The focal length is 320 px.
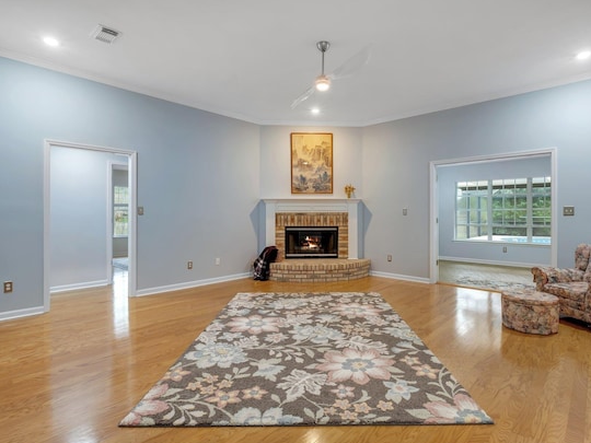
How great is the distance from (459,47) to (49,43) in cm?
448

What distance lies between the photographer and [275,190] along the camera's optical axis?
21.4 ft

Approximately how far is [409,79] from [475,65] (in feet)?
2.68

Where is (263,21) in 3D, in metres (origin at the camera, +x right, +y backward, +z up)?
(-0.30, -3.12, 1.92)

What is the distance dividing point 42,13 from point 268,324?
3.69 metres

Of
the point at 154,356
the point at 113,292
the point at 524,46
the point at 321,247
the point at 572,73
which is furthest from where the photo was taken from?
the point at 321,247

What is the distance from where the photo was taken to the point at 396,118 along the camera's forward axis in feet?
19.7

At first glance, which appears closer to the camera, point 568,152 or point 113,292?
point 568,152

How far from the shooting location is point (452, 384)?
223 cm

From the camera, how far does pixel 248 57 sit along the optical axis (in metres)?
3.86

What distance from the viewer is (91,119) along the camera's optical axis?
4530mm

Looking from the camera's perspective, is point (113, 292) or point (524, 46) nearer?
point (524, 46)

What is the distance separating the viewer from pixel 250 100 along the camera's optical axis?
5.34 metres

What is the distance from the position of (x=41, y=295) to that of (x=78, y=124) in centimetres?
223

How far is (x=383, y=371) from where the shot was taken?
7.99 feet

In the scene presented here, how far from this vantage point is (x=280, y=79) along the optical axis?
446cm

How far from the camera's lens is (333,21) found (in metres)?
3.08

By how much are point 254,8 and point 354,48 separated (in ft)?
3.95

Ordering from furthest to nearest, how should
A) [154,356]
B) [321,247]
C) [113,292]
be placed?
1. [321,247]
2. [113,292]
3. [154,356]

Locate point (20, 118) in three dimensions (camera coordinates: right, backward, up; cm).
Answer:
(-322, -403, 121)

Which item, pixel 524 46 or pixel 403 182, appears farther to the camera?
pixel 403 182

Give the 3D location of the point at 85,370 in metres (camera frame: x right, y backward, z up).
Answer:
(-1.64, -2.66, -1.17)

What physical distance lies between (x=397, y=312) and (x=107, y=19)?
438cm
